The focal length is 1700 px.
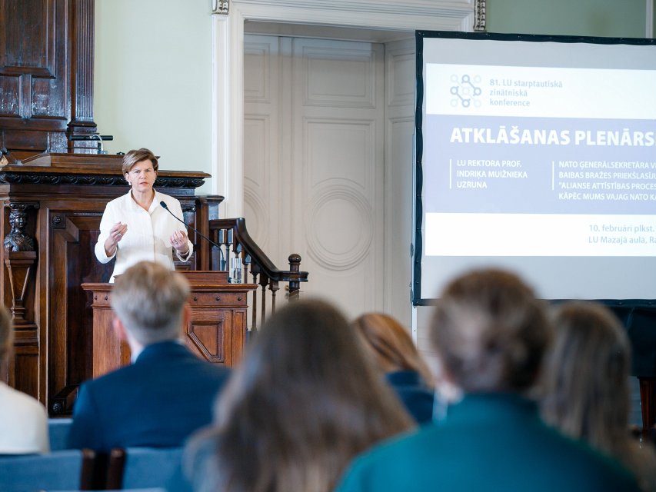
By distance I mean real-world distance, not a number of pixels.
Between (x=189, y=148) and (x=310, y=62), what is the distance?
221cm

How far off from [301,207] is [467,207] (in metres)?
3.56

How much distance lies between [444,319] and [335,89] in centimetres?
1175

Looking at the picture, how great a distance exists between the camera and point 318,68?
13726mm

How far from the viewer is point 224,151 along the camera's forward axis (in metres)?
11.9

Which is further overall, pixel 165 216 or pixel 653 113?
pixel 653 113

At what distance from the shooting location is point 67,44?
11.3 meters

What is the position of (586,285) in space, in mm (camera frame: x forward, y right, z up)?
(10509, 1594, -244)

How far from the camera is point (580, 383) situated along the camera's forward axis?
9.92 ft

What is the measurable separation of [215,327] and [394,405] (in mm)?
5466

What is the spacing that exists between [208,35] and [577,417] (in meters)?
9.13

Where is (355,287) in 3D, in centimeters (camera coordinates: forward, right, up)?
(1377, 22, -34)

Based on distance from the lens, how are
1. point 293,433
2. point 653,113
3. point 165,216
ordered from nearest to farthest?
point 293,433 → point 165,216 → point 653,113

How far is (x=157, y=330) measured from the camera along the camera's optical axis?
409 cm

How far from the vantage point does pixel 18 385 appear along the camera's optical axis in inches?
373

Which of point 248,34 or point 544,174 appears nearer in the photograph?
point 544,174

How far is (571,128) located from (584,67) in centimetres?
42

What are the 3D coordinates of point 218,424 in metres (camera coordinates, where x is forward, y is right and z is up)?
(2.57, -0.16, -0.27)

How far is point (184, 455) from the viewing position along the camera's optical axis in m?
2.87

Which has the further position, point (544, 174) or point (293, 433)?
point (544, 174)

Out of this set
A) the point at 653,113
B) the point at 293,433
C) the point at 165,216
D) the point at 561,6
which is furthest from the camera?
the point at 561,6

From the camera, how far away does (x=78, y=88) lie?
11384mm

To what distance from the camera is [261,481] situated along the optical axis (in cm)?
248
